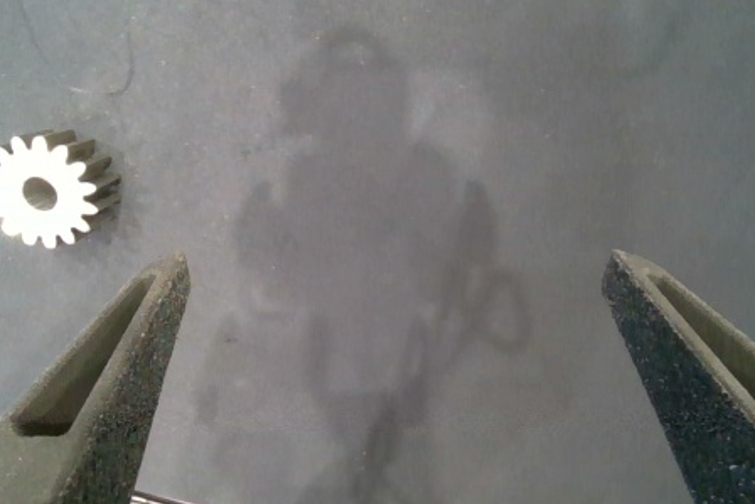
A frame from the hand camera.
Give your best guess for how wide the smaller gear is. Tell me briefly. That'd be about 2.0 inches.
